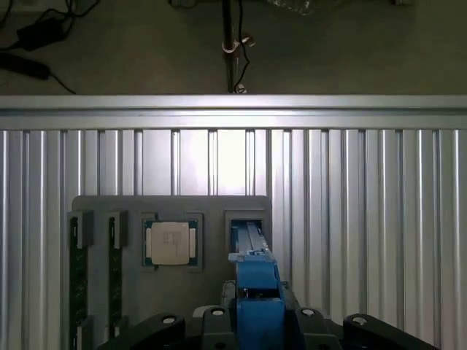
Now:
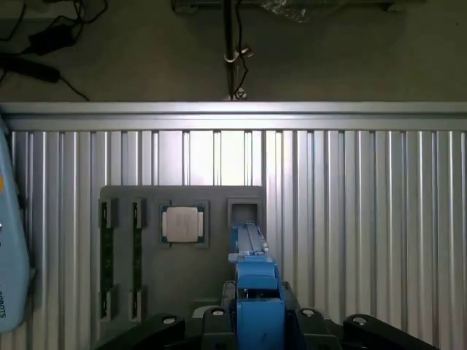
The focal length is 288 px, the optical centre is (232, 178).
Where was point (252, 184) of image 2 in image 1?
[254, 193]
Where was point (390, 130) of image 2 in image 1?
[419, 129]
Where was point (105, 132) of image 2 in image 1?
[78, 131]
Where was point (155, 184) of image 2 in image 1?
[139, 193]
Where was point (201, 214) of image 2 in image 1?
[193, 230]
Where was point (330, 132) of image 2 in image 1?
[348, 131]
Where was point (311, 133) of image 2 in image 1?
[326, 132]
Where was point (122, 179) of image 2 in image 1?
[100, 188]
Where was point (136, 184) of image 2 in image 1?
[115, 193]
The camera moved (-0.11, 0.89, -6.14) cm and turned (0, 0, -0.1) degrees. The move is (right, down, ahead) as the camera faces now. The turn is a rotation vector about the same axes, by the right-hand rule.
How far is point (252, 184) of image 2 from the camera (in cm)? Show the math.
In image 1: (254, 193)
Lens distortion: small
Without the rotation = (254, 193) rotated by (0, 0, 0.1) degrees = (254, 193)
Parallax in y = 193 - 184 = 9 px, too small to triangulate
Depth ≈ 36.3 cm
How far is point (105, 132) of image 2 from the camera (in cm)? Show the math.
In image 1: (78, 131)
Lens distortion: small
Without the rotation = (78, 131) rotated by (0, 0, 0.1) degrees = (78, 131)
Parallax in x = 78 - 105 = -27 px
Pixels from centre = 78 - 232 = -154 px
Depth = (focal length × move right - pixels from centre × move ahead) / parallax = (288 × (-0.11) - (-154) × (-6.14)) / (-27) = (-31.68 - 945.56) / (-27) = -977.24 / (-27) = 36.2 cm
